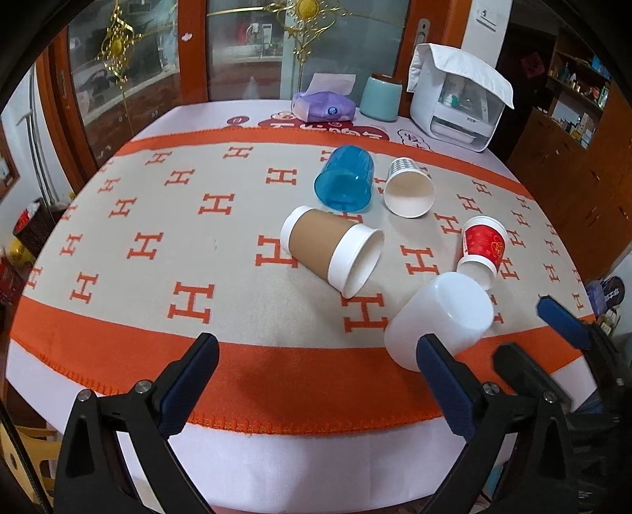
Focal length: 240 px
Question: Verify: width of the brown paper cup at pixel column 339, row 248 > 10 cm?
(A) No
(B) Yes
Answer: (A)

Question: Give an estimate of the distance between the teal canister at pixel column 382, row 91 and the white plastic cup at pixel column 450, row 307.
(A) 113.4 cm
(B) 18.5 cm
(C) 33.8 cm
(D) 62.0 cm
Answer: (D)

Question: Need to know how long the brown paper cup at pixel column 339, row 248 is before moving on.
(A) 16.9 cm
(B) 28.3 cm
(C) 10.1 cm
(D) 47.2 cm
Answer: (C)

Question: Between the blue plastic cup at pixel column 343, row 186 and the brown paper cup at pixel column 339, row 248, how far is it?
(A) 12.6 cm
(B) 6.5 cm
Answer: (A)

